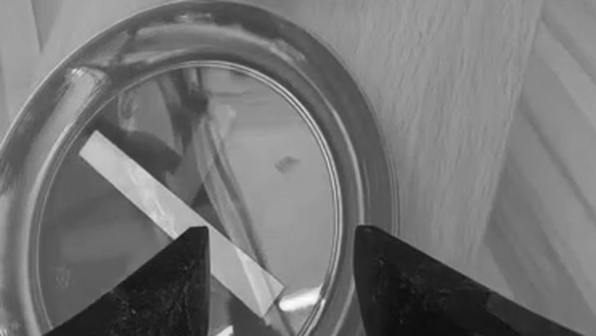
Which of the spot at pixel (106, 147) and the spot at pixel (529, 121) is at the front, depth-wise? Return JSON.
{"answer": "spot at pixel (106, 147)"}
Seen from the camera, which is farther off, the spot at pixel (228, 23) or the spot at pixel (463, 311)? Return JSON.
{"answer": "spot at pixel (228, 23)"}
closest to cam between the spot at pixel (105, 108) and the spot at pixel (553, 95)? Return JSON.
{"answer": "spot at pixel (105, 108)"}
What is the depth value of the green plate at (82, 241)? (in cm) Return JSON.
{"answer_cm": 18.7}
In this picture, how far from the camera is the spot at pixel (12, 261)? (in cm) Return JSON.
{"answer_cm": 18.5}
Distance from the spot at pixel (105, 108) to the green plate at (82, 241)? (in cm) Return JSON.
{"answer_cm": 5.2}
